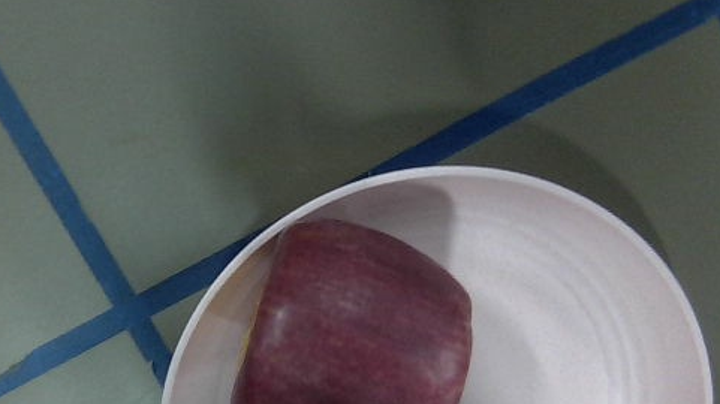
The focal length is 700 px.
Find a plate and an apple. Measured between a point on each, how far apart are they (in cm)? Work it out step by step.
Plate: pixel (565, 356), depth ~ 26.4 cm
Apple: pixel (352, 350), depth ~ 18.7 cm
Offset across the image ~ 8.6 cm
Depth offset = 26.4 - 18.7 = 7.7 cm
Distance = sqrt(offset across the image**2 + depth offset**2) = sqrt(8.6**2 + 7.7**2) = 11.5 cm
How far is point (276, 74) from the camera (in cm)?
24.0
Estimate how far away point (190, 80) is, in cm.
24.0
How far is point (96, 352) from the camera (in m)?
0.26
